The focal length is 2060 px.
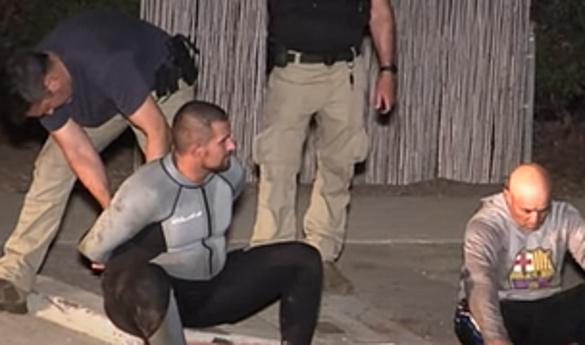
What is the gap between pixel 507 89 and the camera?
13213mm

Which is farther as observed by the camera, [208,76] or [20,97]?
[208,76]

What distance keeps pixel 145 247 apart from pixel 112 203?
8.2 inches

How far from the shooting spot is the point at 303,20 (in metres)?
8.98

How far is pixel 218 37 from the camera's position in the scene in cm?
1228

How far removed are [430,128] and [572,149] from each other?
1969mm

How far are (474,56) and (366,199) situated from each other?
1368mm

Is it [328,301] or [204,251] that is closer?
[204,251]

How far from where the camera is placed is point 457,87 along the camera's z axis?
13097 millimetres

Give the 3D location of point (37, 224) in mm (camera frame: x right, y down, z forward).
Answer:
(-1061, 216, 8572)

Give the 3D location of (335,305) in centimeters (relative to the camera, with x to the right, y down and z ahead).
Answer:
(19, 59, 922)

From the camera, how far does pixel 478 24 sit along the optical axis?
13.1 m

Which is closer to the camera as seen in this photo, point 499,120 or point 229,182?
point 229,182

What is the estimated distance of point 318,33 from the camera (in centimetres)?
896

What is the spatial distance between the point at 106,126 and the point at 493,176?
200 inches

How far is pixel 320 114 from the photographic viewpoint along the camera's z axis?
9.16 meters

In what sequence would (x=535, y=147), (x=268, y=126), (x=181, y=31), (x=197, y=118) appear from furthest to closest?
(x=535, y=147), (x=181, y=31), (x=268, y=126), (x=197, y=118)

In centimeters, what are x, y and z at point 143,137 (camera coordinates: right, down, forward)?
(-60, -14, 832)

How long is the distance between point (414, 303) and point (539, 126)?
5.70 m

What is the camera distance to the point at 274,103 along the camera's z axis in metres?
9.14

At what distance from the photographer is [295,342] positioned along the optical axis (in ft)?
25.3

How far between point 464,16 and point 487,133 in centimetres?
77

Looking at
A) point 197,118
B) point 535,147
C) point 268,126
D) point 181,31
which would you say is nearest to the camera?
point 197,118
